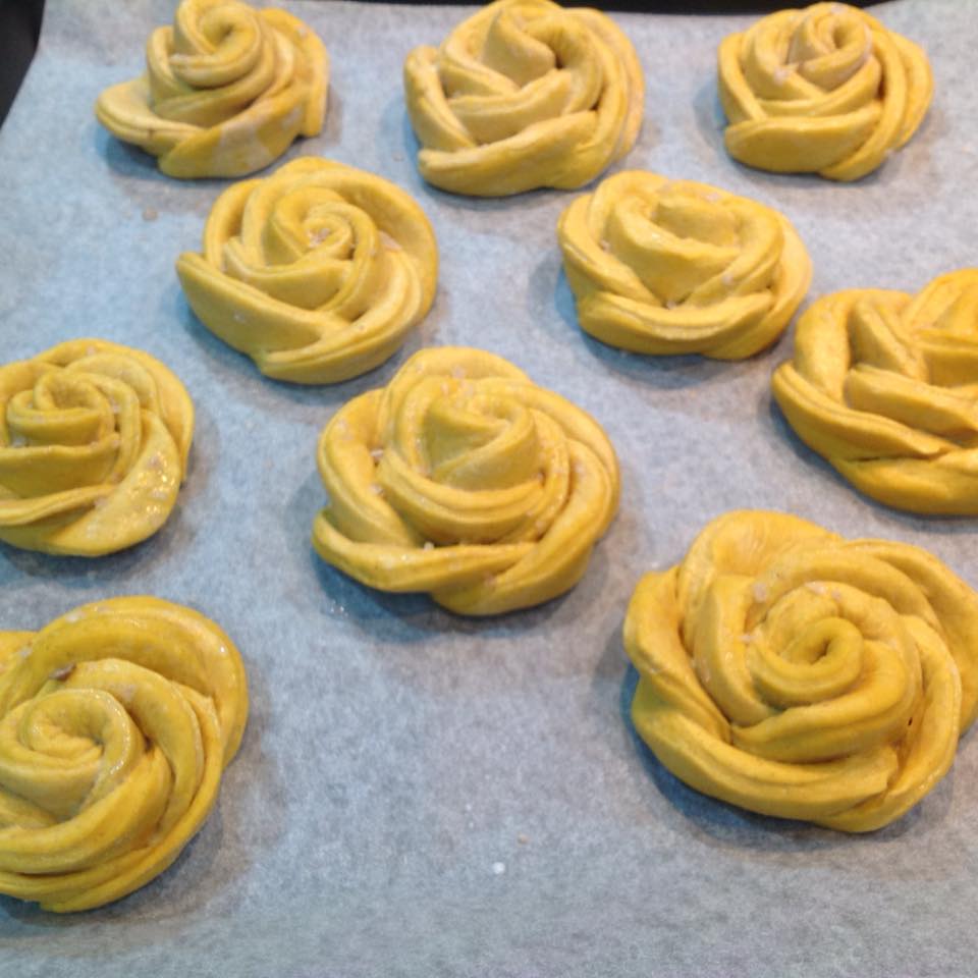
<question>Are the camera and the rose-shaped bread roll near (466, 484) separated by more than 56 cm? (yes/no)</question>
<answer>no</answer>
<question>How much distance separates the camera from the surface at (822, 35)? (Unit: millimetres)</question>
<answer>That's 486 mm.</answer>
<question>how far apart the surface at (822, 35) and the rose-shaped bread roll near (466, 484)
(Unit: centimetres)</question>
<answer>Roughly 21.3 cm.</answer>
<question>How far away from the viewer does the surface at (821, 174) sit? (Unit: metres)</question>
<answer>Maybe 0.492 m.</answer>
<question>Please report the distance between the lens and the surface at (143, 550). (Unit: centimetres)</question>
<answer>The depth is 41.0 cm.</answer>
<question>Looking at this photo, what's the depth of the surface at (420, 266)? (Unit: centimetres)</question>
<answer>45.2 cm from the camera.</answer>
